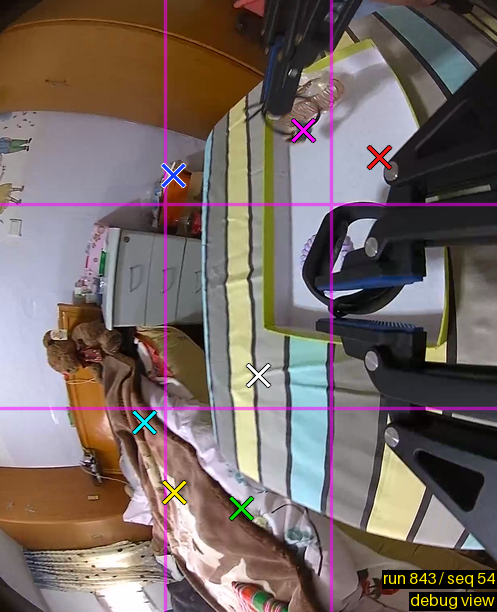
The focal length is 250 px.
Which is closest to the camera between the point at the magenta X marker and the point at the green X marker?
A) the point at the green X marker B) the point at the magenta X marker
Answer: B) the point at the magenta X marker
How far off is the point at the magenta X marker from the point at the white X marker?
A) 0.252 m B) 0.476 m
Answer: A) 0.252 m
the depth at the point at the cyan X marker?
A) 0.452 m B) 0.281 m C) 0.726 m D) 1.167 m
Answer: C) 0.726 m
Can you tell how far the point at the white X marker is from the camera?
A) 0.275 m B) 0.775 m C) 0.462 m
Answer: A) 0.275 m
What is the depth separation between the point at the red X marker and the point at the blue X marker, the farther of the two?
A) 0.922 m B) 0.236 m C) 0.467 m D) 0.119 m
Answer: A) 0.922 m
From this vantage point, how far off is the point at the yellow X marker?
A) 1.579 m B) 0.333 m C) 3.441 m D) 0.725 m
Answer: D) 0.725 m
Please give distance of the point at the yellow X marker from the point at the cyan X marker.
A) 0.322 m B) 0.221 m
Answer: A) 0.322 m
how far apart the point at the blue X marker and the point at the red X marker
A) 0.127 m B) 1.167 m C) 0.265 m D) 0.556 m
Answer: B) 1.167 m
